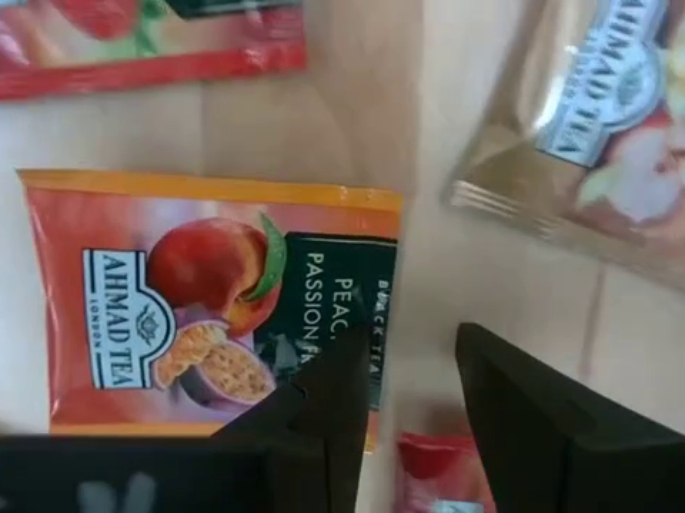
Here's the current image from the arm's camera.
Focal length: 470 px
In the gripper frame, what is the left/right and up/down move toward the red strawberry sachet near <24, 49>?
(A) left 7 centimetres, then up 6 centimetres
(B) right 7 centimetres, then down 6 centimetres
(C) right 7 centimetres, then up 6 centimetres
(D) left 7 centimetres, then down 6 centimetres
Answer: A
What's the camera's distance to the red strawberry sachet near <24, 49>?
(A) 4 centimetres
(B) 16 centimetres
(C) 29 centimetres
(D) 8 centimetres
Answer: D
